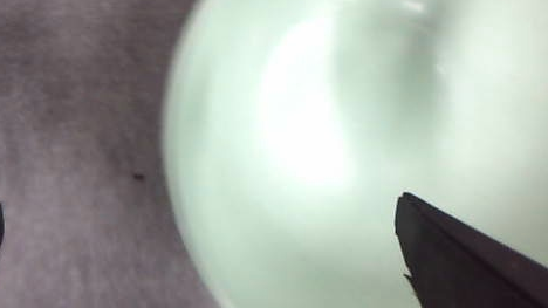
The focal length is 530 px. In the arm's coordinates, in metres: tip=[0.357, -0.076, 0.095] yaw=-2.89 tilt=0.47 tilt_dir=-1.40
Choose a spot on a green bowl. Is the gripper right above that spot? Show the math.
Green bowl: at (371, 54)
Where the gripper would land: (202, 199)
Offset right in the picture: about 0.065 m
Offset up in the picture: about 0.048 m
Picture right, in the arm's axes = (cos(yaw), sin(yaw)) = (cos(-2.89), sin(-2.89)) = (-0.969, -0.249)
Picture up, in the arm's axes = (-sin(yaw), cos(yaw)) = (0.249, -0.969)
Move = offset right * picture right + offset up * picture up = 0.065 * (-0.969, -0.249) + 0.048 * (0.249, -0.969) = (-0.051, -0.063) m
Goal = tip + move = (0.357, -0.076) + (-0.051, -0.063) = (0.306, -0.139) m
Distance to move = sqrt((-0.051)^2 + (-0.063)^2) = 0.081 m
Lined up (within 0.02 m)? 0.081 >= 0.02, so no
